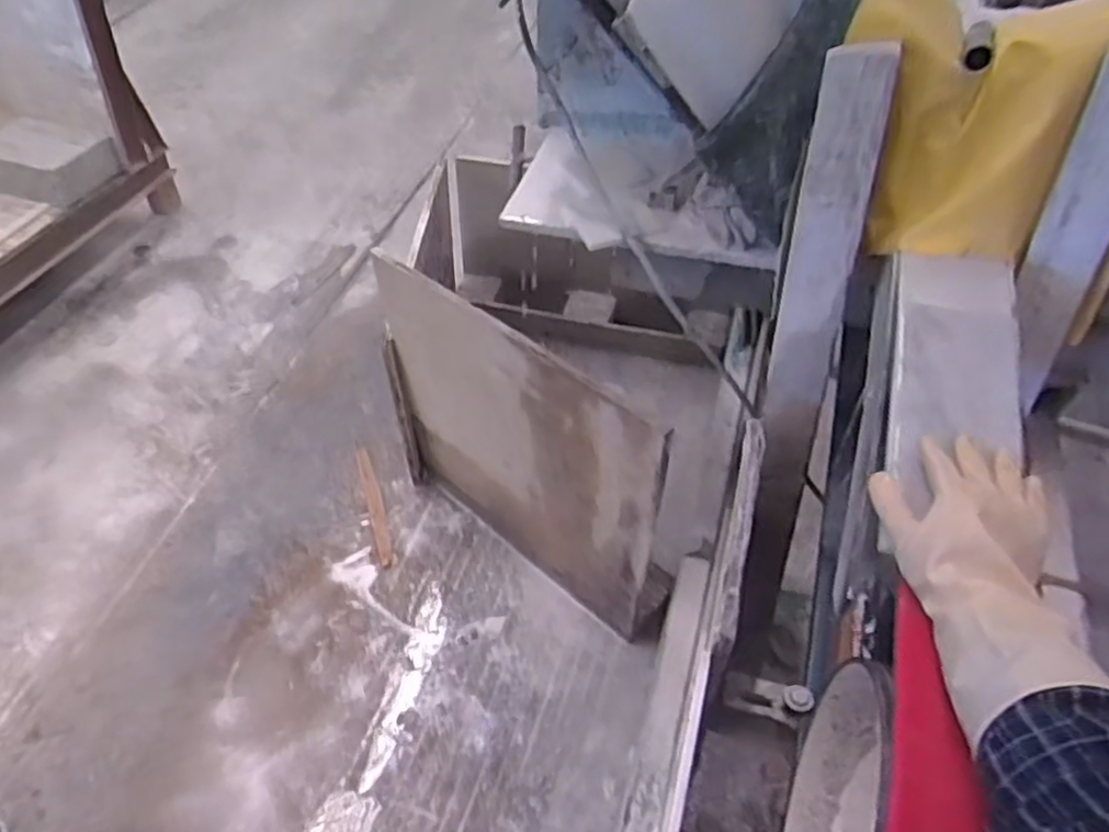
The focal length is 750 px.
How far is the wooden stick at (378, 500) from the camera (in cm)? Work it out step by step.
Edge pixels: (362, 447), (388, 568)
Physical size ≈ 26.6 cm
Size in the image = √((388 − 362)² + (568 − 447)²) = 124 px
Depth = focal length × physical size / size in the image = 750 × 26.6 / 124 = 160.9 cm
